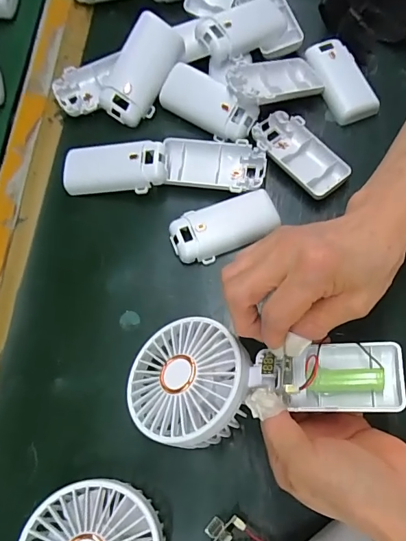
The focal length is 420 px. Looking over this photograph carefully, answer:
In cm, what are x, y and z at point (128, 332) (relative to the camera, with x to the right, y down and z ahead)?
(-5.9, 5.4, 34.9)

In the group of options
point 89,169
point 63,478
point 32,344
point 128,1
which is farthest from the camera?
point 128,1

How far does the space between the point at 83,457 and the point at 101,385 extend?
0.055 meters

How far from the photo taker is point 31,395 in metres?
0.334

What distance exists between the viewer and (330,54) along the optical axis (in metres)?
0.441

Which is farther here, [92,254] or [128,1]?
[128,1]

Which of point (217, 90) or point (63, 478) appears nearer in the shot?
point (63, 478)

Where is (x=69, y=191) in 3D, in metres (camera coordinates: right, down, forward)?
(-0.117, -0.066, 0.413)

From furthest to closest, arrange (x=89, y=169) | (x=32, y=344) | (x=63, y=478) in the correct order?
(x=89, y=169) → (x=32, y=344) → (x=63, y=478)

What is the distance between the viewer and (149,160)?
402 millimetres

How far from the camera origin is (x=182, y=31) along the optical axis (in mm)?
460

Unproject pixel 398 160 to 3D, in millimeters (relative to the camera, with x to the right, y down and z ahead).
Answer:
(129, -69, 272)

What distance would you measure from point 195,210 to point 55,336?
0.161m

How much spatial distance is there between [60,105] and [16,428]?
1.003 ft

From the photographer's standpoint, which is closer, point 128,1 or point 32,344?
point 32,344

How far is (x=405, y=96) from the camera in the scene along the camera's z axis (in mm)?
432

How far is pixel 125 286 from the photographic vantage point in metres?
0.364

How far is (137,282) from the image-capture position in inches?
14.42

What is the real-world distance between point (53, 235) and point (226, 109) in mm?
193

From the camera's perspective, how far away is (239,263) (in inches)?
10.27

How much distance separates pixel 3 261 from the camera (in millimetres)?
387

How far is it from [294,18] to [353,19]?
6.3 centimetres

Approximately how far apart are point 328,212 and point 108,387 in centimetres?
24.3
